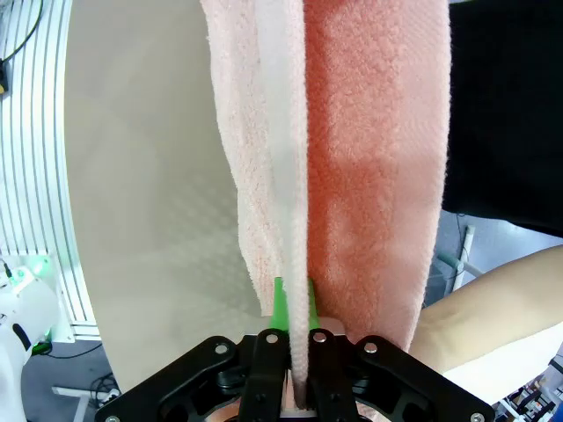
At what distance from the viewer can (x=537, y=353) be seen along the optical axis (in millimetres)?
963

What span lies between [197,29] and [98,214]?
1.092ft

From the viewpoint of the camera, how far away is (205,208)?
500 mm

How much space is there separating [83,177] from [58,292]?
0.359 m

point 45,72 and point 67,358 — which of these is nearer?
point 45,72

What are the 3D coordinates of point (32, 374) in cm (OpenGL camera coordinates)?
(-167.4, -105.1, -144.6)

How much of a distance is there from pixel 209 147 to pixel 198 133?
0.093 ft

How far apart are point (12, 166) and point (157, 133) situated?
0.405 meters

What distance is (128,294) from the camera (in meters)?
0.509

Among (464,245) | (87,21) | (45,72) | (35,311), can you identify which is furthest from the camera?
(464,245)

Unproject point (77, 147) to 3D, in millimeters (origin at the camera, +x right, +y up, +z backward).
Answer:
(-323, 109, -421)

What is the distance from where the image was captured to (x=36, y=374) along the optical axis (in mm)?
1454

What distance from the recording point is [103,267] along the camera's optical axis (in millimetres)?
484

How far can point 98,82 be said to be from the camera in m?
0.401

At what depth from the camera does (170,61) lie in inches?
16.57

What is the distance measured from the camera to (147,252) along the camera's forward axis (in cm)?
49.7

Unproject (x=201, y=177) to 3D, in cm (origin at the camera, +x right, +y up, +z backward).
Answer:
(-12.8, 6.2, -48.4)

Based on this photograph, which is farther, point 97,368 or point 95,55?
point 97,368

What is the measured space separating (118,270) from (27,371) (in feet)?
6.383

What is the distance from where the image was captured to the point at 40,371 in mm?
1457

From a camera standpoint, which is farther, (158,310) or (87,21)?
(158,310)

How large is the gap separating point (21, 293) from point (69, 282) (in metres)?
0.126

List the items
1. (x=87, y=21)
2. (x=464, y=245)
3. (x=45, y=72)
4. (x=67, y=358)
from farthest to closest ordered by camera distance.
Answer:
(x=464, y=245)
(x=67, y=358)
(x=45, y=72)
(x=87, y=21)
